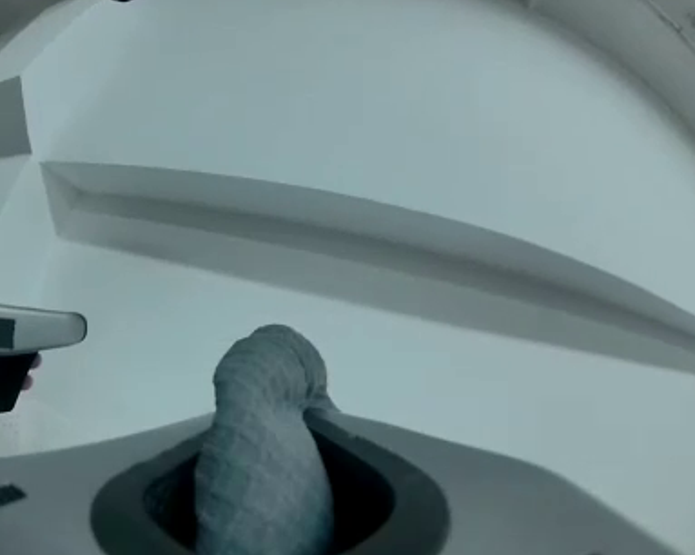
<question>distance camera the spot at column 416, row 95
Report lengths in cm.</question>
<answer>roughly 57.2 cm</answer>
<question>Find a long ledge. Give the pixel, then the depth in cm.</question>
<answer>column 421, row 245, 60.7 cm</answer>
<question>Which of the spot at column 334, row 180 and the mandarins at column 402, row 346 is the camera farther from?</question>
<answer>not in frame</answer>
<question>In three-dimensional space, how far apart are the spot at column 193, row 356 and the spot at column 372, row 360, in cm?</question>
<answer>roughly 36.4 cm</answer>
